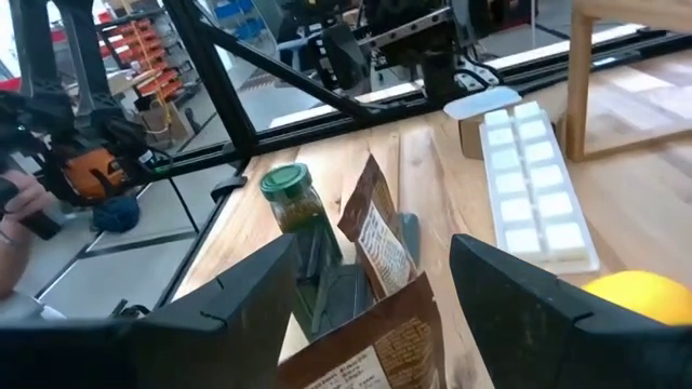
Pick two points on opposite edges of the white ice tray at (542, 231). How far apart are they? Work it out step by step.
Actual size ≈ 6.6 cm
Edge pixels: (492, 208), (570, 181)
Size in the image = √((570 - 492)² + (208 - 181)²) = 83 px
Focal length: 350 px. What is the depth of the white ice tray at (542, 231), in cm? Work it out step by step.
Depth = focal length × actual size / size in the image = 350 × 6.6 / 83 = 27.8 cm
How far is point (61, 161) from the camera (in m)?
2.546
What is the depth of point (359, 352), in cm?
14.3
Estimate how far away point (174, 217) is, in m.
2.230
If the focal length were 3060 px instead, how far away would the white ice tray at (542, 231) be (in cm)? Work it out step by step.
Depth = focal length × actual size / size in the image = 3060 × 6.6 / 83 = 243.3 cm
